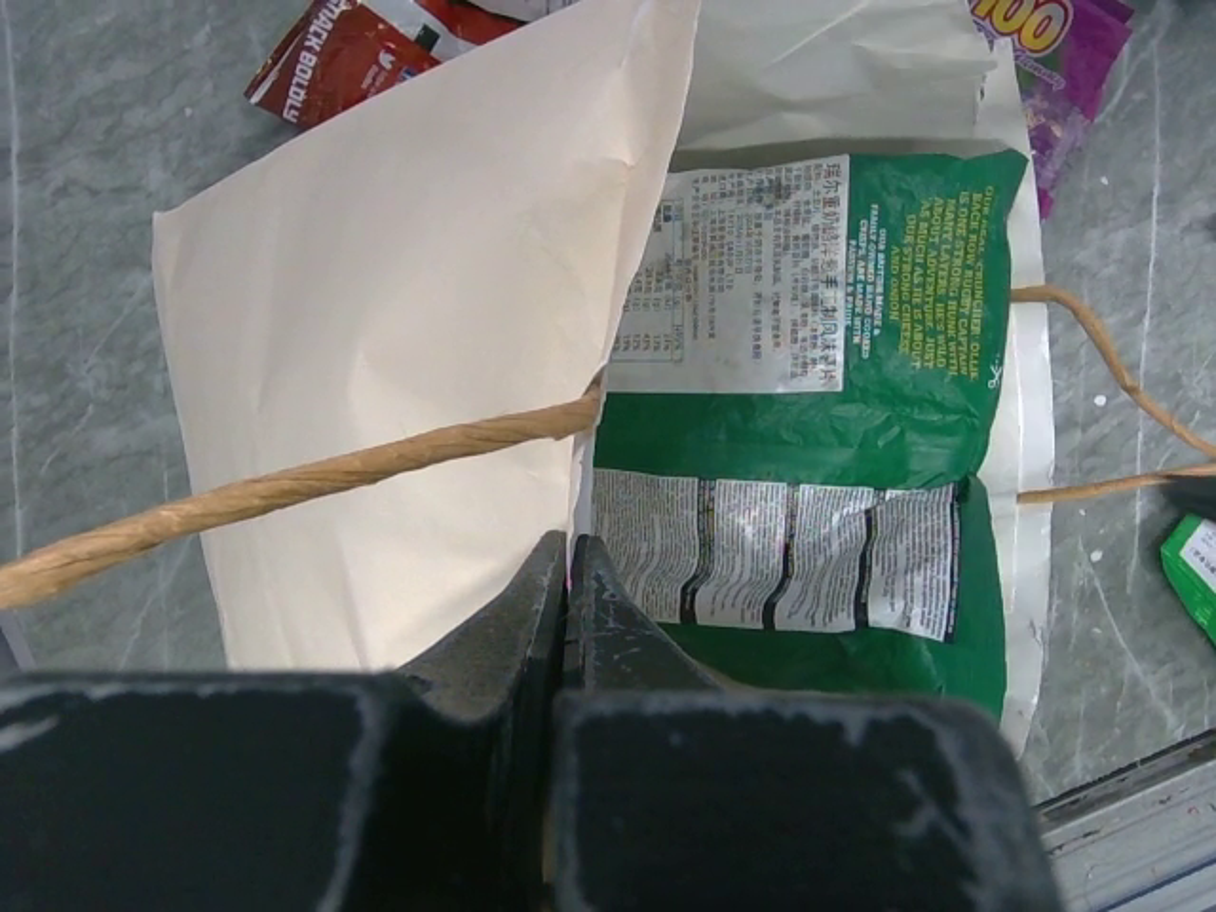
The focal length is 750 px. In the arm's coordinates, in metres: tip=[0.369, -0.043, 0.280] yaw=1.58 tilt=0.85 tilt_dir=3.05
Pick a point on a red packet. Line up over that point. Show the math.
Red packet: at (339, 56)
Spot straight below the gripper: (566, 483)
Gap right in the image ≈ -0.111 m
Gap up in the image ≈ 0.212 m
Image right, in the arm's axes = (cos(yaw), sin(yaw)) = (cos(1.58), sin(1.58)) = (-0.009, 1.000)
Image up, in the arm's axes = (-sin(yaw), cos(yaw)) = (-1.000, -0.009)
Move = gap right * image right + gap up * image up = -0.111 * (-0.009, 1.000) + 0.212 * (-1.000, -0.009) = (-0.211, -0.113) m
New position = tip + move = (0.369, -0.043) + (-0.211, -0.113) = (0.158, -0.156) m
Length of the move = sqrt((-0.211)^2 + (-0.113)^2) = 0.239 m
Lined up before the move (within 0.02 m)? 0.239 >= 0.02, so no
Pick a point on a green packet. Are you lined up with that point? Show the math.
Green packet: at (791, 441)
Spot straight below the gripper: (566, 483)
Gap right in the image ≈ 0.071 m
Gap up in the image ≈ 0.023 m
Image right, in the arm's axes = (cos(yaw), sin(yaw)) = (cos(1.58), sin(1.58)) = (-0.009, 1.000)
Image up, in the arm's axes = (-sin(yaw), cos(yaw)) = (-1.000, -0.009)
Move = gap right * image right + gap up * image up = 0.071 * (-0.009, 1.000) + 0.023 * (-1.000, -0.009) = (-0.024, 0.071) m
New position = tip + move = (0.369, -0.043) + (-0.024, 0.071) = (0.345, 0.028) m
Length of the move = sqrt((-0.024)^2 + 0.071^2) = 0.075 m
Lined up (within 0.02 m)? 0.075 >= 0.02, so no
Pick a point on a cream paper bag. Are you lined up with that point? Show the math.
Cream paper bag: at (420, 266)
Spot straight below the gripper: (566, 483)
Gap right in the image ≈ -0.045 m
Gap up in the image ≈ 0.069 m
Image right, in the arm's axes = (cos(yaw), sin(yaw)) = (cos(1.58), sin(1.58)) = (-0.009, 1.000)
Image up, in the arm's axes = (-sin(yaw), cos(yaw)) = (-1.000, -0.009)
Move = gap right * image right + gap up * image up = -0.045 * (-0.009, 1.000) + 0.069 * (-1.000, -0.009) = (-0.069, -0.046) m
New position = tip + move = (0.369, -0.043) + (-0.069, -0.046) = (0.300, -0.089) m
Length of the move = sqrt((-0.069)^2 + (-0.046)^2) = 0.083 m
Lined up (within 0.02 m)? 0.083 >= 0.02, so no
